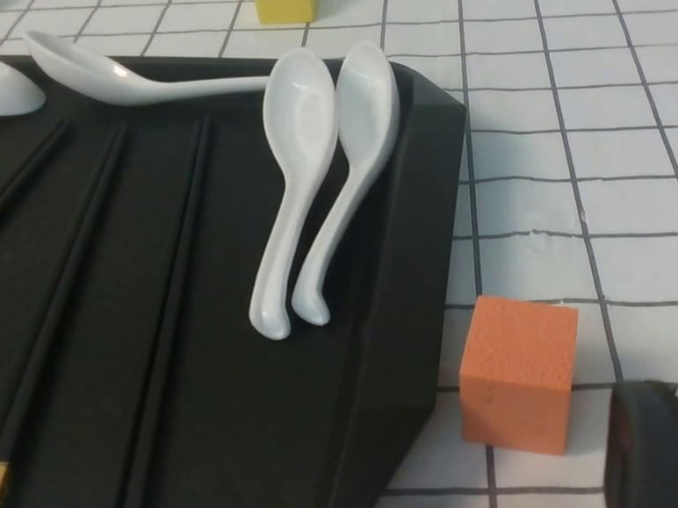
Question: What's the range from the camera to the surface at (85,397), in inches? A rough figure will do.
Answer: I'd estimate 12 inches.

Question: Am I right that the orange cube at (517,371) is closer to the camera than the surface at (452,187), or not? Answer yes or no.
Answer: Yes

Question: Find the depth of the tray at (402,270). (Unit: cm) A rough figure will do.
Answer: Roughly 30 centimetres from the viewpoint.

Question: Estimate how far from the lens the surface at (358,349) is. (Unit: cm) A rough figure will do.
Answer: It's 30 centimetres away.

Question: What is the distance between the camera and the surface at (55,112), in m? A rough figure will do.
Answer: It's about 0.46 metres away.

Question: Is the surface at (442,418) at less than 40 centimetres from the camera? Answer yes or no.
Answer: Yes

